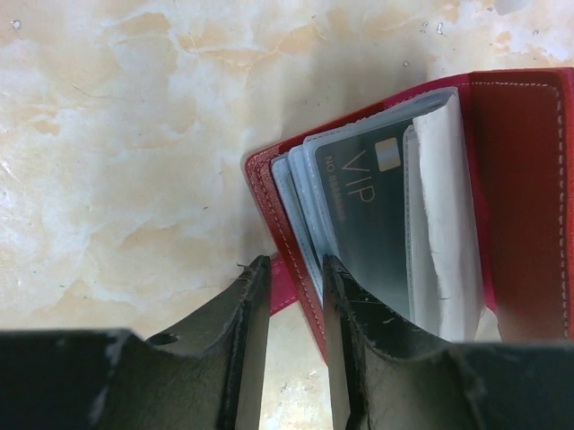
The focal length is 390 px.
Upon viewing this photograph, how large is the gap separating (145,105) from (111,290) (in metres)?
0.067

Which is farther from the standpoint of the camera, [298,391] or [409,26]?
[298,391]

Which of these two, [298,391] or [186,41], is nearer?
[186,41]

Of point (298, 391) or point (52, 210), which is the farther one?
point (298, 391)

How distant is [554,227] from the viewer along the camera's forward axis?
11.4 cm

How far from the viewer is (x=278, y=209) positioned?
0.146m

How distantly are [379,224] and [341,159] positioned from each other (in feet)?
0.094

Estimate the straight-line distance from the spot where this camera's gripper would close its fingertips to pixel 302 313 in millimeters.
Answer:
28

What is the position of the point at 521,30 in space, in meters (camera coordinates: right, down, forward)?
(0.097, -0.077, 0.157)

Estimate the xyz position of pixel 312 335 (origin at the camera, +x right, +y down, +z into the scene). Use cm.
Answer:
(1.1, 5.3, 16.9)

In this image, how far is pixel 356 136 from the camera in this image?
0.438 ft

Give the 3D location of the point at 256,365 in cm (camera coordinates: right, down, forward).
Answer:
(-0.8, 4.0, 10.3)

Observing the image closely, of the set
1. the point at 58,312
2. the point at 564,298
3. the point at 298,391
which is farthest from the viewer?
the point at 298,391

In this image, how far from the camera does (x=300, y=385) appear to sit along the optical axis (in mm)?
175

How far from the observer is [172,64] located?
0.127 meters

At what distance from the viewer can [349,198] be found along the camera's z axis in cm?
14.0

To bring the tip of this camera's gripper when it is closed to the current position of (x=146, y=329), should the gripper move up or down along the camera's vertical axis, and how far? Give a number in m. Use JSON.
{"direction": "down", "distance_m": 0.025}

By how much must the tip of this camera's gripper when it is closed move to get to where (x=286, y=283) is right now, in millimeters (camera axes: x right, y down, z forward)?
(-3, 9, 9)

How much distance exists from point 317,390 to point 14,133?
0.156 m

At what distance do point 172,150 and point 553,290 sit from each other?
133mm

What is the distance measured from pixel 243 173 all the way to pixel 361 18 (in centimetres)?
7.1

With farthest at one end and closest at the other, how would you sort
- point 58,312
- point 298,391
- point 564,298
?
point 298,391
point 58,312
point 564,298

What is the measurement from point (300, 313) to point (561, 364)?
13.8 cm

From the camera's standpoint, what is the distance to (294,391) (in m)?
0.175

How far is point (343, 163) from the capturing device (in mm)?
136

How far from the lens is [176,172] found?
0.137m

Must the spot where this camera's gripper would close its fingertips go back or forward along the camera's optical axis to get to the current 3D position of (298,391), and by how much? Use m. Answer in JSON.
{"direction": "forward", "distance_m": 0.026}
